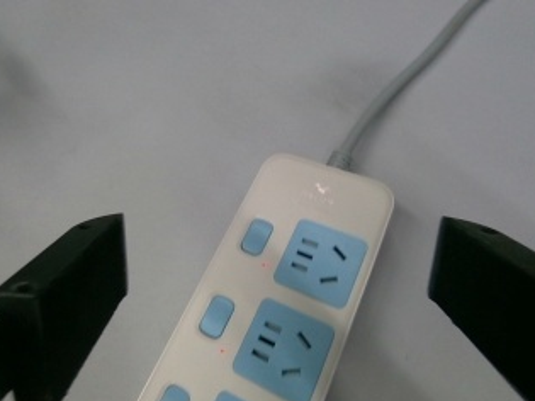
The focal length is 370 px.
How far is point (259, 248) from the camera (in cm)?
17.6
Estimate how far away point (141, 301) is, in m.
0.21
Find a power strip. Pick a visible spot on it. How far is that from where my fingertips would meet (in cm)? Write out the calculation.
Where the fingertips would meet: pixel (269, 225), depth ~ 11.2 cm
Power strip: pixel (252, 354), depth ~ 15.5 cm
Forward = object depth - fingertip depth = 15.5 - 11.2 = 4.3 cm
Right of the fingertips ~ -0.4 cm
Down from the fingertips ~ 5.7 cm
Distance = sqrt(forward**2 + right**2 + down**2) = sqrt(4.3**2 + (-0.4)**2 + 5.7**2) = 7.2 cm
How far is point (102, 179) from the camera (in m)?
0.25
